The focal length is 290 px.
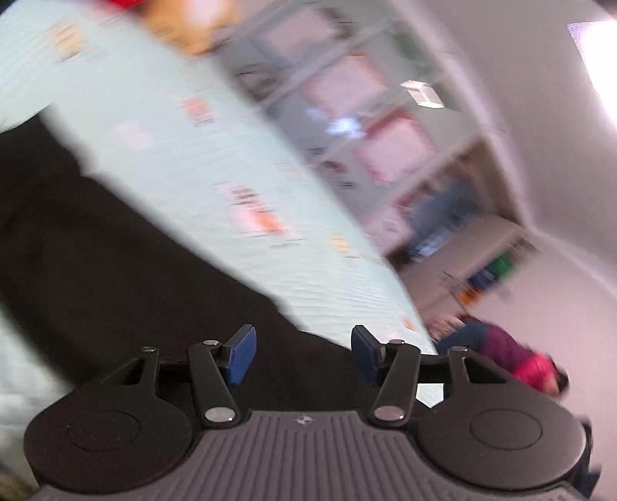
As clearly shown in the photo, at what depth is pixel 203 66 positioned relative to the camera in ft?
3.180

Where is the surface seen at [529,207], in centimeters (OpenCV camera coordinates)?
(255.0, -62.6, 247.9)

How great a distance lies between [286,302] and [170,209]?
167 mm

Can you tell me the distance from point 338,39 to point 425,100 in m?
0.962

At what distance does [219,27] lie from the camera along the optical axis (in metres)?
0.994

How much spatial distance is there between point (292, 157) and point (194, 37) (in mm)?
721

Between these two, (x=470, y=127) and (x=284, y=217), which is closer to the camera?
(x=284, y=217)

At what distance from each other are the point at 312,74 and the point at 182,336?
258.6cm

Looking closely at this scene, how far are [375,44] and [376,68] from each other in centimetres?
25.2

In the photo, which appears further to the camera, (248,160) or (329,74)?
(329,74)

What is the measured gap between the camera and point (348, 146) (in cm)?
239.3

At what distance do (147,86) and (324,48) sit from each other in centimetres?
231.6

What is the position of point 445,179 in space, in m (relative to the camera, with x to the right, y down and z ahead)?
(1.655, -0.983, 2.991)

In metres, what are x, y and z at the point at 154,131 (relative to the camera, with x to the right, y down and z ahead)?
(-0.189, -0.165, 0.299)

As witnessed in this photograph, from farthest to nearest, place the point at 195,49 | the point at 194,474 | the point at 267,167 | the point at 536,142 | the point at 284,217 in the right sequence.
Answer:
the point at 536,142, the point at 195,49, the point at 267,167, the point at 284,217, the point at 194,474

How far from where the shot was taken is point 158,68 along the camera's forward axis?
17.95 inches

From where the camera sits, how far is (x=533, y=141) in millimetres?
1987

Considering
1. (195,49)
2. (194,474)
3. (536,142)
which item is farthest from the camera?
(536,142)

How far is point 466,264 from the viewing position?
2806mm

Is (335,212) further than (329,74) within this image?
No

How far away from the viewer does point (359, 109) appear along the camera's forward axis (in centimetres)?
224.6

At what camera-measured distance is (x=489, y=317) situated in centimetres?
233.1

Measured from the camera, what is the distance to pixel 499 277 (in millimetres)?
2565
